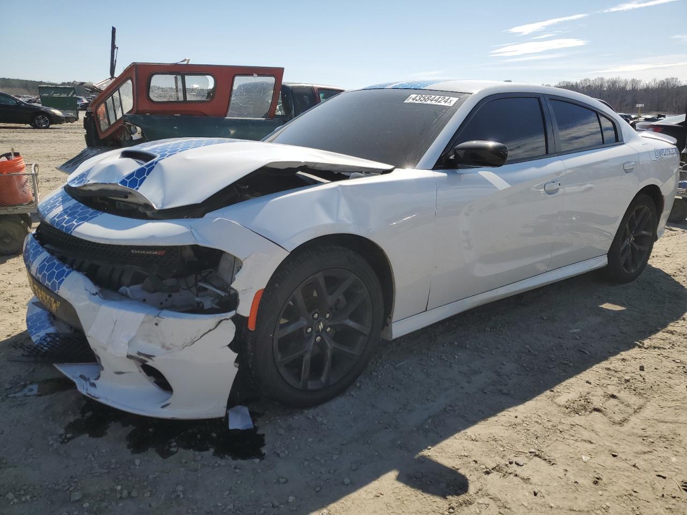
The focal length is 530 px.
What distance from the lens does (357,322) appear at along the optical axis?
272cm

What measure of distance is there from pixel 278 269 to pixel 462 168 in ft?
4.38

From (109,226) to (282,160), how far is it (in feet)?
2.75

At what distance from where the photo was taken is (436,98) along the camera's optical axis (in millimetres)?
3322

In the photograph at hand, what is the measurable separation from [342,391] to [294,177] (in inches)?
45.3

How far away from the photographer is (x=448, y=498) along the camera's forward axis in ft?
6.95

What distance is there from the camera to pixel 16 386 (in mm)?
2779

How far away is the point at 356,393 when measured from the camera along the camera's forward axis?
284cm

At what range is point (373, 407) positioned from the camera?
8.94 ft

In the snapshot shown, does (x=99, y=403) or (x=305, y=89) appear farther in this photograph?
(x=305, y=89)

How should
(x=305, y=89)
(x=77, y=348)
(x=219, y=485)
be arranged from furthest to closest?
(x=305, y=89) → (x=77, y=348) → (x=219, y=485)

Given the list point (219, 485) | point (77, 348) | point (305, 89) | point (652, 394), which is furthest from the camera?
point (305, 89)

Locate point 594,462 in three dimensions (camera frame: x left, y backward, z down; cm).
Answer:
(-113, -238, 92)

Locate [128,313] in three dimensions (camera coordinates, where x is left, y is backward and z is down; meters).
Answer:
(0.89, -2.17, 0.23)

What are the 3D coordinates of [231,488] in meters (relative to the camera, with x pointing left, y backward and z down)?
(0.45, -2.12, 0.93)

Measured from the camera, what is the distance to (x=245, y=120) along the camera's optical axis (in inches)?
352

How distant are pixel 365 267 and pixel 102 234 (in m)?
1.22

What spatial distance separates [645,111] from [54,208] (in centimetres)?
5918

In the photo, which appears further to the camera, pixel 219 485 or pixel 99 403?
pixel 99 403

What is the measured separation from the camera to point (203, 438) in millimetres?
2416

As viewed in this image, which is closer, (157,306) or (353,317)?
(157,306)

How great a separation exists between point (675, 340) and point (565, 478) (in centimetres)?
201

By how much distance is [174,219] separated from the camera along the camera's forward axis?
228 cm
